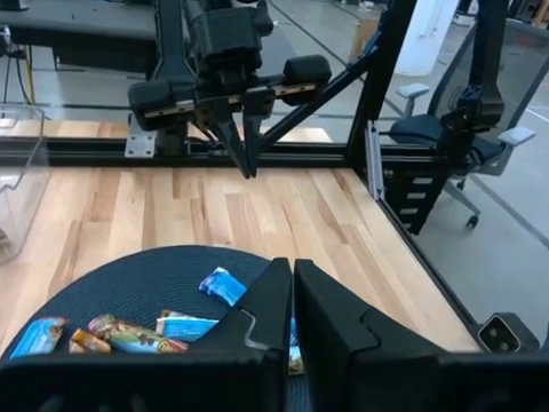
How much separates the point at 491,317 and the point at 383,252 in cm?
16.7

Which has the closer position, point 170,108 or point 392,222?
point 170,108

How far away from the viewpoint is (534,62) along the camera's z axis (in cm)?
191.4

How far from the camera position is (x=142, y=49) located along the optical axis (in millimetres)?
860

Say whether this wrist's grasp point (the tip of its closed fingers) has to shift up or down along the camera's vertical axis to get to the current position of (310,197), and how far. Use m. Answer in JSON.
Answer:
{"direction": "up", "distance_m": 0.035}

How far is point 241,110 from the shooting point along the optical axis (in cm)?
35.7

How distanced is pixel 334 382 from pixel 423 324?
458 mm

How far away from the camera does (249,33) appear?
298mm

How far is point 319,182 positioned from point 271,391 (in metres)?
0.68

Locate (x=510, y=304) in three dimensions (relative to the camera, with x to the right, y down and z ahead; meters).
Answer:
(1.075, 0.451, 1.717)

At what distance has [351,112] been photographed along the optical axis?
319.0 centimetres

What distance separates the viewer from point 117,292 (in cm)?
43.2

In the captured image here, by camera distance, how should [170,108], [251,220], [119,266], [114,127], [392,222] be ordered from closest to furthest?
[170,108], [119,266], [251,220], [392,222], [114,127]

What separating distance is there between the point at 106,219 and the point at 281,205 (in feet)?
0.91

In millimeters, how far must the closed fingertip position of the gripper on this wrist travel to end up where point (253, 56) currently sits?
269

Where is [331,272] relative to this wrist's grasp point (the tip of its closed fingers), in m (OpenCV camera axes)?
(0.073, 0.073, 0.411)

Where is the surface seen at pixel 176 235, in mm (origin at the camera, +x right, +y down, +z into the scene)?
(-142, 42, 532)

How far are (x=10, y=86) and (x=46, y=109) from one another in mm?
441

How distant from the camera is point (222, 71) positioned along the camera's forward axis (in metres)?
0.33

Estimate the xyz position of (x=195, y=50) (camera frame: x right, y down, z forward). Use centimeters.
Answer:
(-7.3, -14.1, 33.4)

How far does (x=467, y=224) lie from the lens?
2.17 m

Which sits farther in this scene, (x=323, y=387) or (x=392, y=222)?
(x=392, y=222)

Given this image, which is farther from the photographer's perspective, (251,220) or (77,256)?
(251,220)

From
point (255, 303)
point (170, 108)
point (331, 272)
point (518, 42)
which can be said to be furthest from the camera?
point (518, 42)

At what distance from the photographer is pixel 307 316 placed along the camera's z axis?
0.09m

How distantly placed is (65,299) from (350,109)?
3124 millimetres

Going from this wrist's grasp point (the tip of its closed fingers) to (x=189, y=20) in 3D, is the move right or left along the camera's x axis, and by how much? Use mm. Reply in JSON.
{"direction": "left", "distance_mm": 85}
